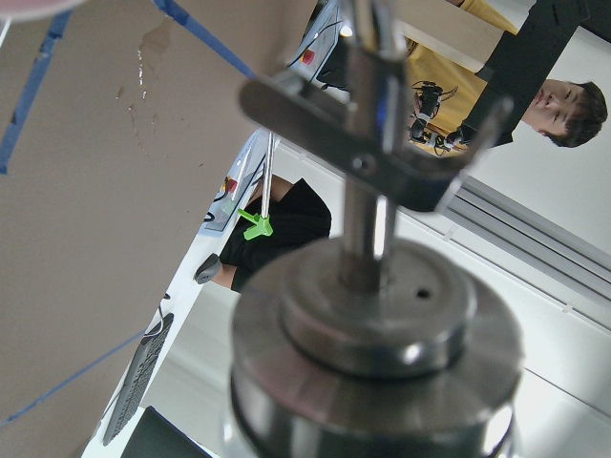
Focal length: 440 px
Please give distance of the spot at pixel column 450, row 436 from the spot at pixel column 397, row 41.
(1) 2.1 inches (2) 6.5 inches (3) 3.7 inches

(3)

What's the as-the-crow-flies distance from the spot at pixel column 375, row 54 to the spot at pixel column 458, row 36?
(1) 81.1 inches (2) 139.4 inches (3) 27.5 inches (4) 47.2 inches

(4)

Which is farther out, the spot at pixel column 458, row 36 or the spot at pixel column 85, row 378?
(1) the spot at pixel column 85, row 378 (2) the spot at pixel column 458, row 36

(2)

Given 8.8 inches, is the spot at pixel column 383, row 159 nearer the camera than that?
(1) No (2) Yes

(2)

